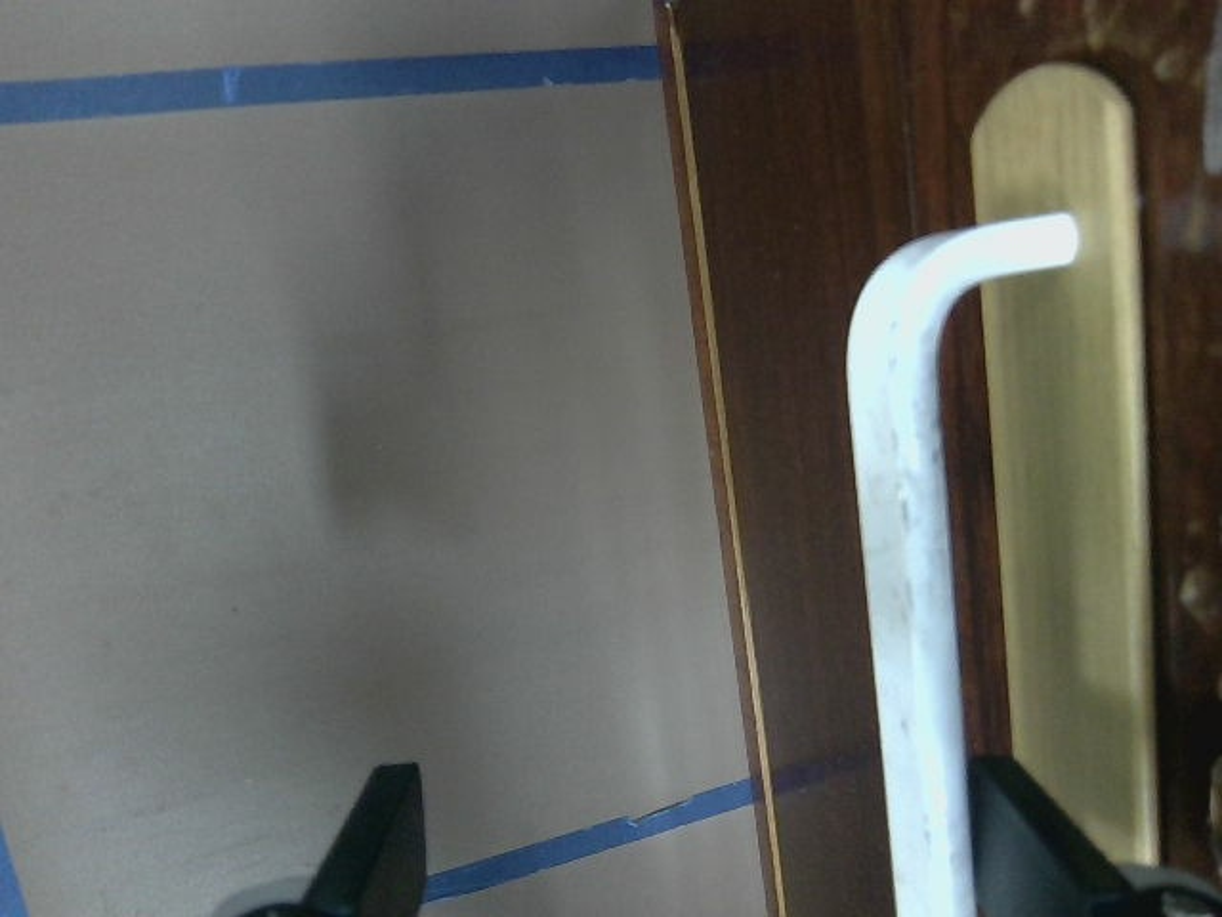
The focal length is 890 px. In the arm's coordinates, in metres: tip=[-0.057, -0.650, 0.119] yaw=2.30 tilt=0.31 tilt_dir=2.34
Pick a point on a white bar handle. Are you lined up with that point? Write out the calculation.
White bar handle: pixel (905, 304)
Going straight down, the gripper lands at: (539, 608)
Error right in the picture ≈ 0.020 m
Error up in the picture ≈ 0.083 m
Picture right, in the arm's axes = (cos(yaw), sin(yaw)) = (cos(2.30), sin(2.30)) = (-0.666, 0.746)
Picture up, in the arm's axes = (-sin(yaw), cos(yaw)) = (-0.746, -0.666)
Move = error right × picture right + error up × picture up = 0.020 × (-0.666, 0.746) + 0.083 × (-0.746, -0.666) = (-0.075, -0.040) m
Target = tip + move = (-0.057, -0.650) + (-0.075, -0.040) = (-0.132, -0.690) m
Length of the move = √((-0.075)² + (-0.040)²) = 0.085 m
Lined up (within 0.02 m)? 0.085 ≥ 0.02, so no
